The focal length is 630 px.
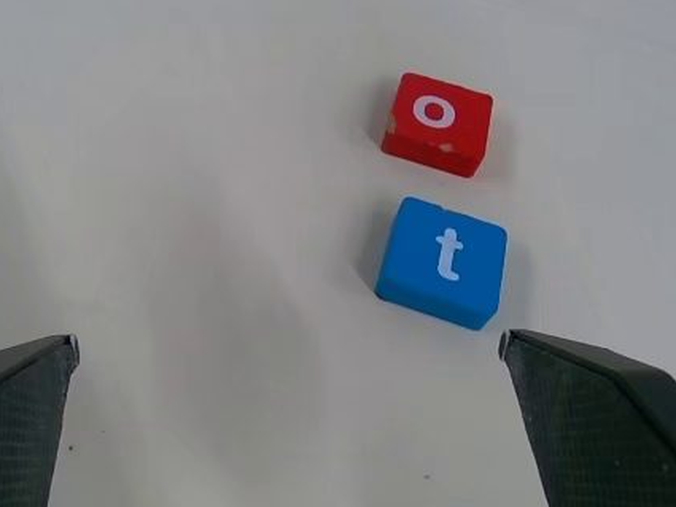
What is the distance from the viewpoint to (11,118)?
18.2cm

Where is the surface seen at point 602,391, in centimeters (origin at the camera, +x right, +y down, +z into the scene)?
(3.2, 1.7, 7.9)

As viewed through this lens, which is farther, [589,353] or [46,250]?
[46,250]

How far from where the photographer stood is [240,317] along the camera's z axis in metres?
0.162

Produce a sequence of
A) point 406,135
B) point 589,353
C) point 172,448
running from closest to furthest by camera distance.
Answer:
point 589,353 → point 172,448 → point 406,135

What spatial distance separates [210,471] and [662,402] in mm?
98

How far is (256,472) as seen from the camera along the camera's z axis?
141mm

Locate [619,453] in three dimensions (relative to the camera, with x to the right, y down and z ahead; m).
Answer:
(0.032, 0.023, 0.075)

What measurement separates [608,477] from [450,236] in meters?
0.105

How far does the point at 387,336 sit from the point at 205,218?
0.198ft

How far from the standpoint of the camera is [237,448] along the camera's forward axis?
143mm

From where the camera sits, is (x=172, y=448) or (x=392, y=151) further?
(x=392, y=151)

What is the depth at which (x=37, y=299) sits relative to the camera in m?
0.152

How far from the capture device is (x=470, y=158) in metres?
0.199

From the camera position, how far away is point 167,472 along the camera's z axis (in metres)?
0.136

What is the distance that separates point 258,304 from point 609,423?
103 millimetres

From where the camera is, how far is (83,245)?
164 mm

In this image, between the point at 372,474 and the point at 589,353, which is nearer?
the point at 589,353

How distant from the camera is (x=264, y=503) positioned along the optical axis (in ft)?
0.452

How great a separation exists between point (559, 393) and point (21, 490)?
2.86 inches

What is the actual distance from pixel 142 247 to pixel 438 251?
80 millimetres

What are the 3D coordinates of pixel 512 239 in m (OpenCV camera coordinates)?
(0.051, -0.004, 0.195)

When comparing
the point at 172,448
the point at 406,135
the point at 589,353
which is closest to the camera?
the point at 589,353
